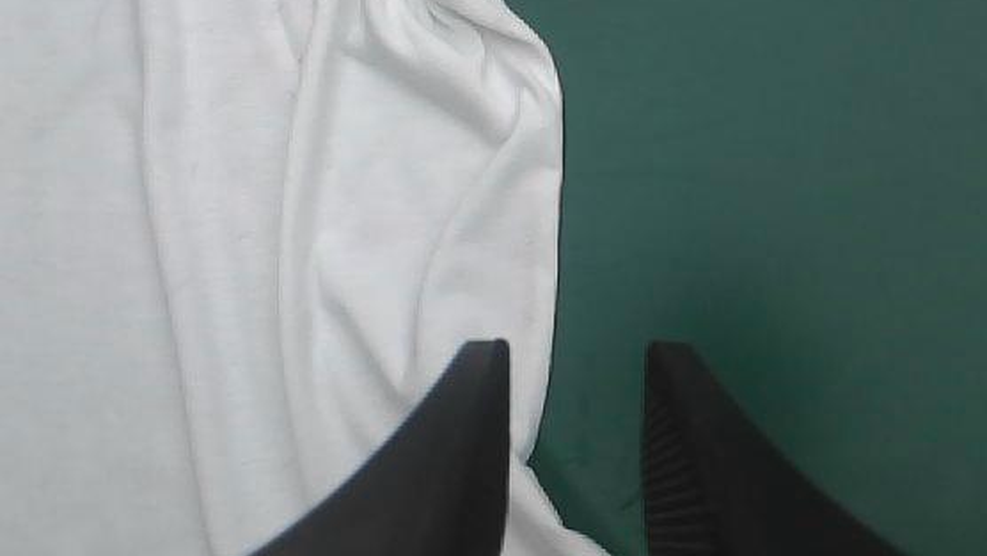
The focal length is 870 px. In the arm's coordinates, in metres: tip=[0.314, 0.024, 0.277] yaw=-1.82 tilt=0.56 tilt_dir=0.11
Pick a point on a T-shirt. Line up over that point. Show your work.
T-shirt: at (281, 135)
Where the gripper would land: (685, 354)
Offset right in the image ≈ -0.159 m
Offset up in the image ≈ 0.080 m
Image right, in the arm's axes = (cos(yaw), sin(yaw)) = (cos(-1.82), sin(-1.82)) = (-0.247, -0.969)
Image up, in the arm's axes = (-sin(yaw), cos(yaw)) = (0.969, -0.247)
Move = offset right · image right + offset up · image up = -0.159 · (-0.247, -0.969) + 0.080 · (0.969, -0.247) = (0.117, 0.134) m
Target = tip + move = (0.314, 0.024) + (0.117, 0.134) = (0.431, 0.158) m
Length of the move = √(0.117² + 0.134²) = 0.178 m
Lined up before the move (within 0.02 m)? 0.178 ≥ 0.02, so no
